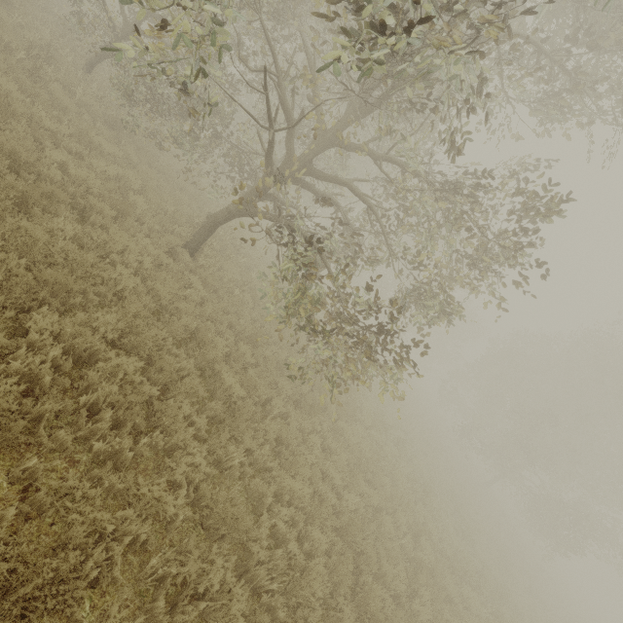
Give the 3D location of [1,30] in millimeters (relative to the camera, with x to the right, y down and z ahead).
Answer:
(-7838, -7100, 7875)

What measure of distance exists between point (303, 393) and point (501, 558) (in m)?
16.0

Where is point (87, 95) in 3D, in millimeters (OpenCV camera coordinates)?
(-7029, -6754, 9758)

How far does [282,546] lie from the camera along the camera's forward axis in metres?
5.43

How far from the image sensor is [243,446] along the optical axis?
6055 mm

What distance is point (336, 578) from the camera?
5445 mm

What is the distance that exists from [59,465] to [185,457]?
1.56m

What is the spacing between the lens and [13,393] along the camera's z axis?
3.38 meters

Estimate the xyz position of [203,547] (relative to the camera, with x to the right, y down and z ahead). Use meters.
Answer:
(-1.39, 3.05, 4.02)

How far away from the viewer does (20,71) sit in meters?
7.94

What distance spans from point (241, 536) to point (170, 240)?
7.54m

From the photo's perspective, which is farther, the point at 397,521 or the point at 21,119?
the point at 397,521

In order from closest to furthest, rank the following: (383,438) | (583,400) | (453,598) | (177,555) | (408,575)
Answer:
(177,555)
(408,575)
(453,598)
(383,438)
(583,400)

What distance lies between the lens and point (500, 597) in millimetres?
12422

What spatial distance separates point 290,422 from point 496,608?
36.5 ft

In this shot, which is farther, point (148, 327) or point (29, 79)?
point (29, 79)

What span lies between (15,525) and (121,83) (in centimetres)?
1189

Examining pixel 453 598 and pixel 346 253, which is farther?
pixel 346 253

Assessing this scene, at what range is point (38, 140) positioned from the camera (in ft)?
23.4

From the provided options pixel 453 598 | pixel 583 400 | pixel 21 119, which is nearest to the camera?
pixel 21 119

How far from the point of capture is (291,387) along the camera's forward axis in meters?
8.94

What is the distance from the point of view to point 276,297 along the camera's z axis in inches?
275
